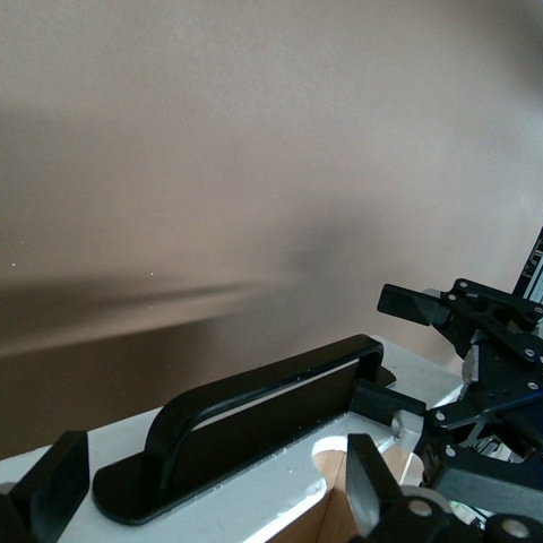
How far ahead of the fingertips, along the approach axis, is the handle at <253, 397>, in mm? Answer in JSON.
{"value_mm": 48}

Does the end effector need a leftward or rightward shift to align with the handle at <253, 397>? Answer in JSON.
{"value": "right"}

